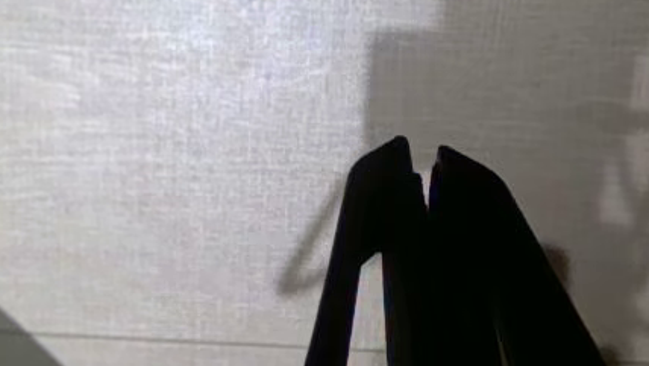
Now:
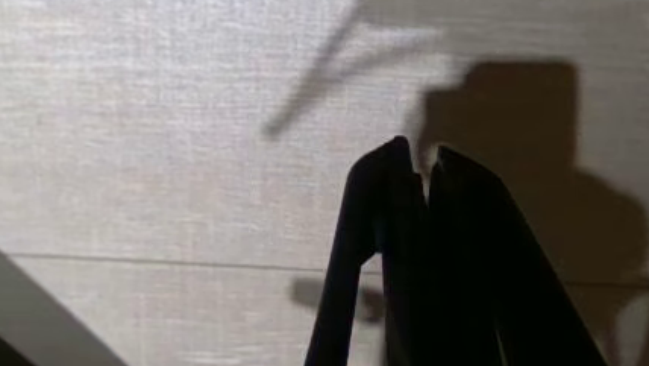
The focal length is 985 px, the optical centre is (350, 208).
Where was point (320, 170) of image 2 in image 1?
[319, 254]
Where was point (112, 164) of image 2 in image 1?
[131, 249]
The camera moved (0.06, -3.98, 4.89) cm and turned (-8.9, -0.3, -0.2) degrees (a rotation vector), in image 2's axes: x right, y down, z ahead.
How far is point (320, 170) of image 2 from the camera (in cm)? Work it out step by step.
Same point in image 1: (319, 254)
Lens distortion: small
Without the rotation = (319, 254) rotated by (8.9, 0.3, 0.2) degrees = (324, 100)
Parallax in y = 100 - 170 = -70 px
Pixels from centre = 100 - 208 = -108 px
Depth = (focal length * move down - pixels from centre * move ahead) / parallax = (985 * (-3.98) - (-108) * 4.89) / (-70) = (-3920.3 - (-528.12)) / (-70) = -3392.18 / (-70) = 48.5 cm
